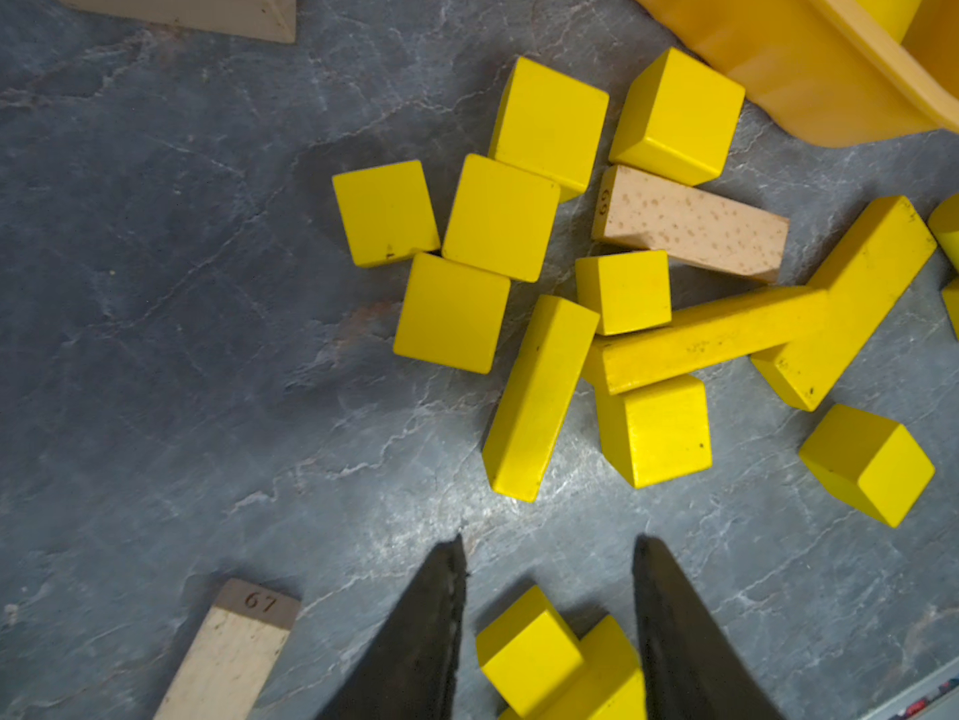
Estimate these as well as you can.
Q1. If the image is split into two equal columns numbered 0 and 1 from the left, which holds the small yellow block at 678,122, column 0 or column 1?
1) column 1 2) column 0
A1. 1

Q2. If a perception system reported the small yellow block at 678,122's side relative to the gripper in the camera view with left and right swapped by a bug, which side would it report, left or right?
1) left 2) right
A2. 1

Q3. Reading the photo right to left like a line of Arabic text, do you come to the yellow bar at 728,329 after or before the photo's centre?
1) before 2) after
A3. 1

